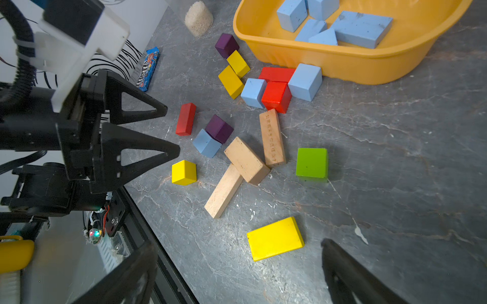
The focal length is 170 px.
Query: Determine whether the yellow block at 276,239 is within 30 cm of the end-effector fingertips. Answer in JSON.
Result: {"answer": true}
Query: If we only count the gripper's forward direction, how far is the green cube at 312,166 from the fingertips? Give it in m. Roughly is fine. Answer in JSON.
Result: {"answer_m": 0.09}
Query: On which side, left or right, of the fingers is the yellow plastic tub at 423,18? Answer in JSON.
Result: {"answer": "right"}
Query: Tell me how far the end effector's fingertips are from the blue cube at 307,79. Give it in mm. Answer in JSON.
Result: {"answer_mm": 197}
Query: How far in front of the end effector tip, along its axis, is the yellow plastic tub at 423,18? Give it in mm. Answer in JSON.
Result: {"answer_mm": 170}
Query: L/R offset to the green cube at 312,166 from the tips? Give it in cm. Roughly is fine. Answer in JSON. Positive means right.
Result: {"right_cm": 8}
